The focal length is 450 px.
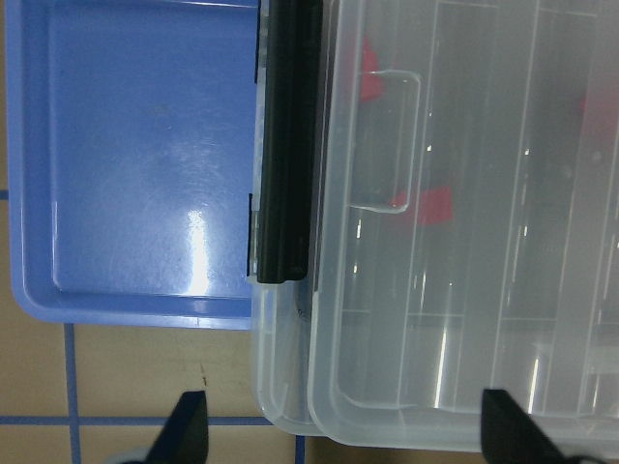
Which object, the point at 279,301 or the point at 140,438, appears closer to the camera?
the point at 279,301

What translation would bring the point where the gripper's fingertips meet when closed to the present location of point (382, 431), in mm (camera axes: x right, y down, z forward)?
(34, 75, 136)

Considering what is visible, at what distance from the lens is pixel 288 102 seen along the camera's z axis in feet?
0.870

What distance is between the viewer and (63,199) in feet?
1.434

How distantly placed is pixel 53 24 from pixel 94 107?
8.3cm

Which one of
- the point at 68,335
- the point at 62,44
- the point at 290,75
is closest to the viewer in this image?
the point at 290,75

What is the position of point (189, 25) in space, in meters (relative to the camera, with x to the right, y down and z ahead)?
(-0.117, -0.194, 0.420)

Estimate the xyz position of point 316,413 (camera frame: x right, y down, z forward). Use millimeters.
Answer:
(2, 120, 294)

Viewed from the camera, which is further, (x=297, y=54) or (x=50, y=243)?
(x=50, y=243)

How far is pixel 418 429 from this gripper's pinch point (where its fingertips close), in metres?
0.168

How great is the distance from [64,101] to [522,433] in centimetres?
46.0

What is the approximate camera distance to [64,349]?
45.9 centimetres

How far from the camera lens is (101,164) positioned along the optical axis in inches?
17.10

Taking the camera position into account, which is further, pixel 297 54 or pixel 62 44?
pixel 62 44

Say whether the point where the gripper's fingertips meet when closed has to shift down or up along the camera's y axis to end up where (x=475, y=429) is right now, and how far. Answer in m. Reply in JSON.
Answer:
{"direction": "down", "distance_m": 0.076}

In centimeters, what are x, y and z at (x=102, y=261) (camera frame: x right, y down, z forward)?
(-21.1, 3.0, 44.7)

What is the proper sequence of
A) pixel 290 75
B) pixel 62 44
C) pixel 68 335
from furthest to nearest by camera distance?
pixel 68 335, pixel 62 44, pixel 290 75

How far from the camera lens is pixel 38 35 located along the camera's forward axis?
0.408 m

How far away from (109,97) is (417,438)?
39.6 cm

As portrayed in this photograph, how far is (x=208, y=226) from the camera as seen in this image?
17.54 inches

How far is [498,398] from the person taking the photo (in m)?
0.136

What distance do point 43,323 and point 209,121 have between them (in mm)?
267

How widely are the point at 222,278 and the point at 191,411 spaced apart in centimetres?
33.0

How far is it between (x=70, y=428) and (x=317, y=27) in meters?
0.468

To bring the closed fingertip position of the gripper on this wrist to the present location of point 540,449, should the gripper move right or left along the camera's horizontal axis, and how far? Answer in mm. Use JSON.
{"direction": "right", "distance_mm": 44}

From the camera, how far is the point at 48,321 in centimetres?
43.1

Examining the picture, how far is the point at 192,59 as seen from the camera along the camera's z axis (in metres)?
0.424
